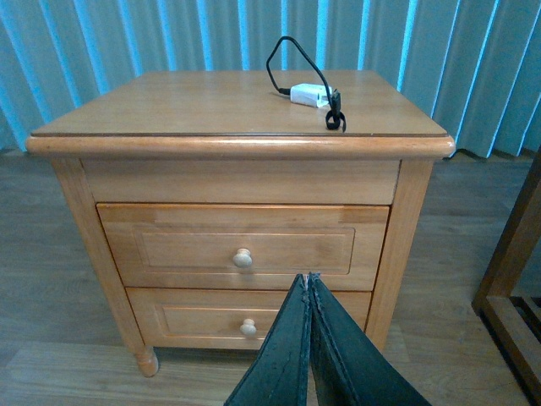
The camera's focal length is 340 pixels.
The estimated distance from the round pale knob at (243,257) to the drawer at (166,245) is 4.3 inches.
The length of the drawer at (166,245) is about 14.5 inches.
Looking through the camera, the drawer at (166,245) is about 18.0 inches away.
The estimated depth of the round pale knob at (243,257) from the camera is 17.3 inches.
